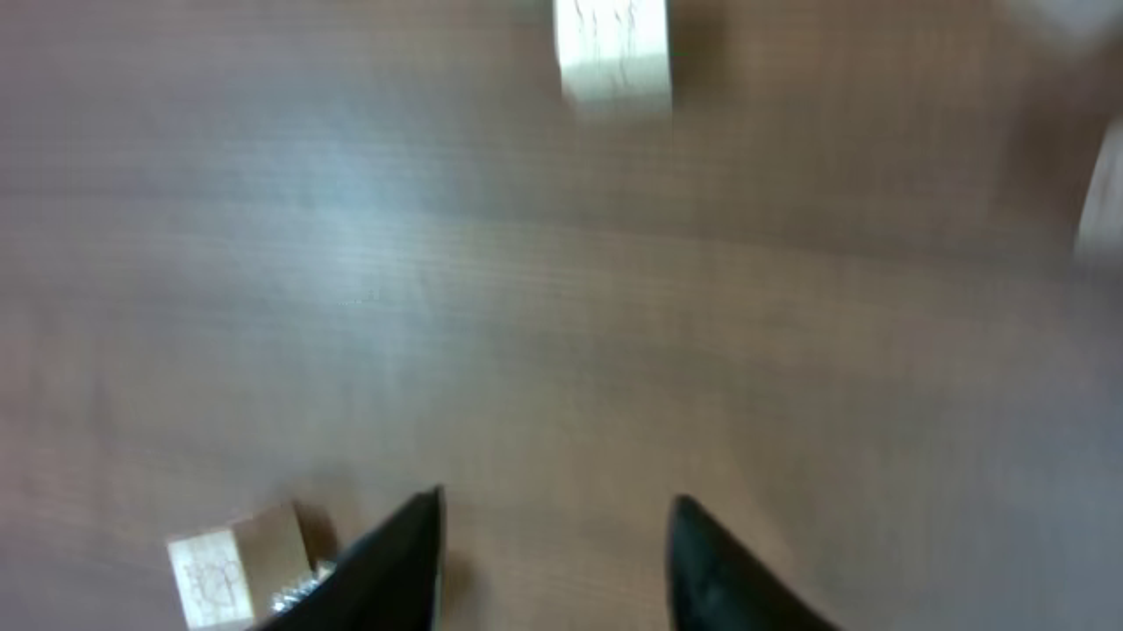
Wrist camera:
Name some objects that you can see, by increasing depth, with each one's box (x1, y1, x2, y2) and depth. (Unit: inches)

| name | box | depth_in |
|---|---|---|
| white cube | [554, 0, 672, 114] | 6.2 |
| white cube | [167, 505, 311, 631] | 7.3 |

